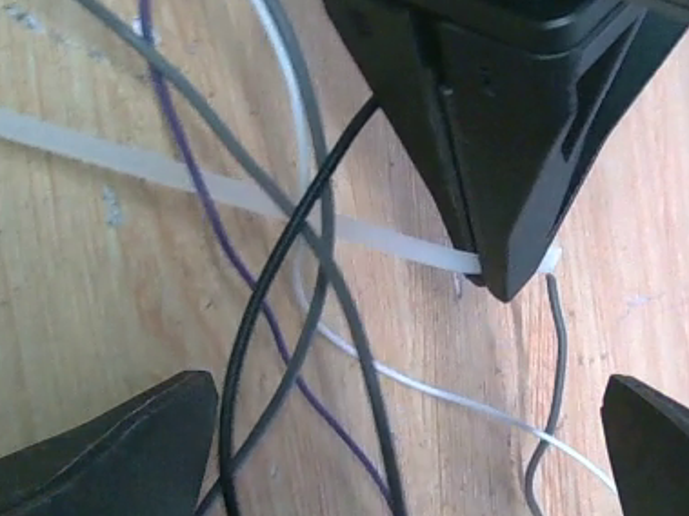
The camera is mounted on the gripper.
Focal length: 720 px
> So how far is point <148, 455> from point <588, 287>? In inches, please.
7.7
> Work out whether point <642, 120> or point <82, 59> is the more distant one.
point <642, 120>
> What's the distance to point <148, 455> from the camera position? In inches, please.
4.5
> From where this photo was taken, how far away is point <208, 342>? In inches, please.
6.4
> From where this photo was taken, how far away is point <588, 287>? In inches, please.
10.4
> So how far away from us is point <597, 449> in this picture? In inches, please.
10.0
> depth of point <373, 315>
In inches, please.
7.6
